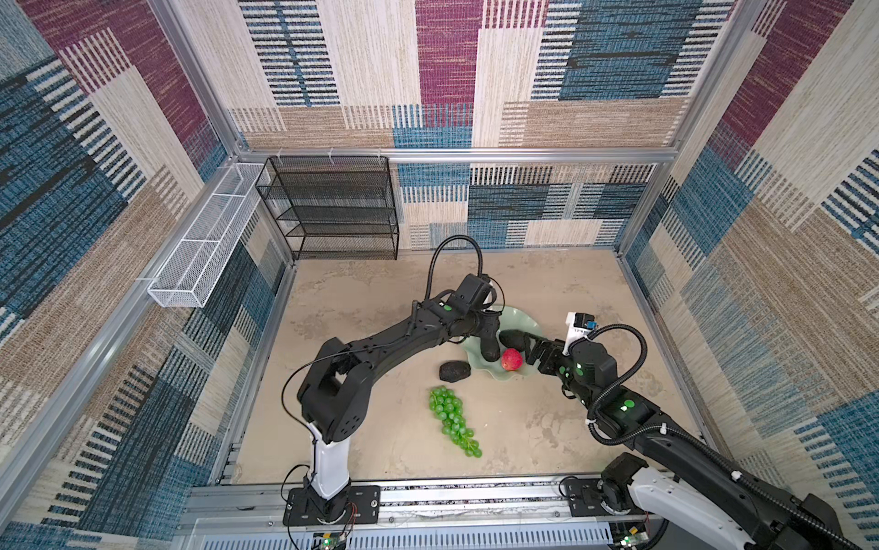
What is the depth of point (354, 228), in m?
1.203
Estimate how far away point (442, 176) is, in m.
1.049
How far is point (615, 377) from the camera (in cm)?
59.3
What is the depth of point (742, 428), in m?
0.787
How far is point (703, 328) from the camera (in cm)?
89.8
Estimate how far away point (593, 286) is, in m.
1.142
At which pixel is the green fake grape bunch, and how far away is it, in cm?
(446, 405), 83.9 cm
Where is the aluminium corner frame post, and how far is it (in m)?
(646, 206), 1.110 m
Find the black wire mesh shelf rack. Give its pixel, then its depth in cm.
(326, 207), 112.3 cm
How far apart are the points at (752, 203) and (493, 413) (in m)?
0.739
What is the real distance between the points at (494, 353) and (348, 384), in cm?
51.7
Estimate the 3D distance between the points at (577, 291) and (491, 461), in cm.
60.0
